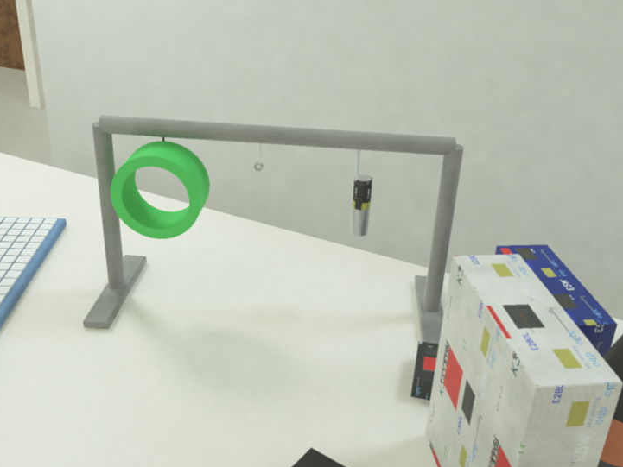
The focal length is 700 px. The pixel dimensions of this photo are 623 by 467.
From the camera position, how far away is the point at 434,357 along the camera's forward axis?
755mm

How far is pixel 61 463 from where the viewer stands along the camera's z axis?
635 mm

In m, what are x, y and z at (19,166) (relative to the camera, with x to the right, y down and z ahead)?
(-0.518, -0.120, 1.243)

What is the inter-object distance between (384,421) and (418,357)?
8.7 centimetres

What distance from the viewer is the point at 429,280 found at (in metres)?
0.84

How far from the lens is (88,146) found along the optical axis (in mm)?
1423

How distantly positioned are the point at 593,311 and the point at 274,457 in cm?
35.9

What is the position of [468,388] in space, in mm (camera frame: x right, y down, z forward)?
(127, 125, 564)

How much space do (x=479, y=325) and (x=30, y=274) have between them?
0.61 m

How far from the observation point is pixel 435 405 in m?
0.65

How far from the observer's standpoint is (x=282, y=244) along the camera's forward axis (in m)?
1.02

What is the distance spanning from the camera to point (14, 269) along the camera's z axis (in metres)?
0.90

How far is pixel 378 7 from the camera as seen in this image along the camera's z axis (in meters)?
1.04

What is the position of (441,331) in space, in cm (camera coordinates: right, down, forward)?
(11.7, 8.8, 62.8)

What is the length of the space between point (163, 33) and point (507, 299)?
901mm

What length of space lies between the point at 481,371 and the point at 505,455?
0.07 metres

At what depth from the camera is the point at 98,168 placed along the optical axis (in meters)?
0.80
